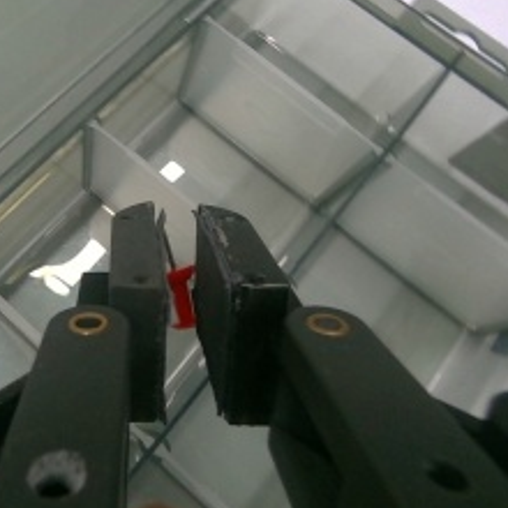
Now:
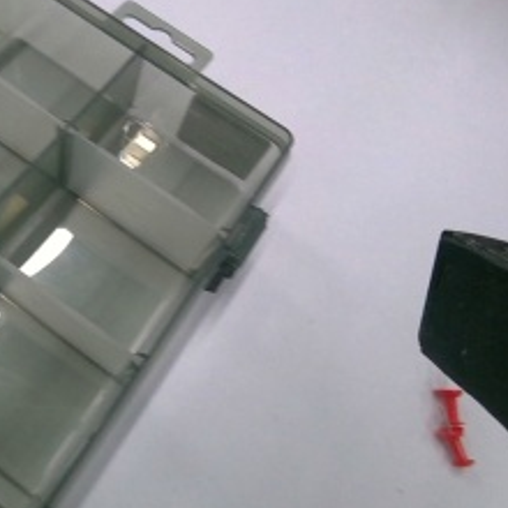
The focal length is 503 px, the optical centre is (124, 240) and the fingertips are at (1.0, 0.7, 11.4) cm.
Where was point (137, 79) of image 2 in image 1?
[432, 95]
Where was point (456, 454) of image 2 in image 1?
out of view
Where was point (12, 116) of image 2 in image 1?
[278, 124]
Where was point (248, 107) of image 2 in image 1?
out of view
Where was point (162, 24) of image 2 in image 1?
[468, 26]
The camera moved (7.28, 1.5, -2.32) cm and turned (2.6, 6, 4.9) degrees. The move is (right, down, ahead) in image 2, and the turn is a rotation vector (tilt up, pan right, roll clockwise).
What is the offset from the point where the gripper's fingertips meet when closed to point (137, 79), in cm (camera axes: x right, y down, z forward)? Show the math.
Match in image 1: (432, 95)
Lens distortion: small
Without the rotation = (432, 95) rotated by (-2.6, -6, -4.9) degrees = (349, 105)
Parallax in x = 349 − 137 = 212 px
Pixels from centre = 349 − 124 = 225 px
Depth = (focal length × move right − pixels from centre × move ahead) ÷ parallax = (503 × 7.28 − 225 × (-2.32)) ÷ 212 = (3661.84 − (-522)) ÷ 212 = 4183.84 ÷ 212 = 19.7 cm
Right of the camera = (x − centre x) × depth ÷ focal length = (137 − 124) × 19.7 ÷ 503 = 0.5 cm
Down from the camera = (y − centre y) × depth ÷ focal length = (79 − 240) × 19.7 ÷ 503 = -6.3 cm
Offset = (right, down, depth) − fingertips = (0.5, -6.3, 19.7) − (1.0, 0.7, 11.4) = (-0.5, -7.0, 8.3) cm
Between the fingers? no
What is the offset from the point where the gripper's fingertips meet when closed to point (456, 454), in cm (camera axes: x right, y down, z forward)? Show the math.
Match in image 1: out of view, so can't triangulate
Estimated depth ≈ 18.6 cm
Right of the camera ≈ 12.4 cm
Down from the camera ≈ 8.0 cm
Offset = (right, down, depth) − fingertips = (12.4, 8.0, 18.6) − (1.0, 0.7, 11.4) = (11.4, 7.3, 7.2) cm
Between the fingers? no
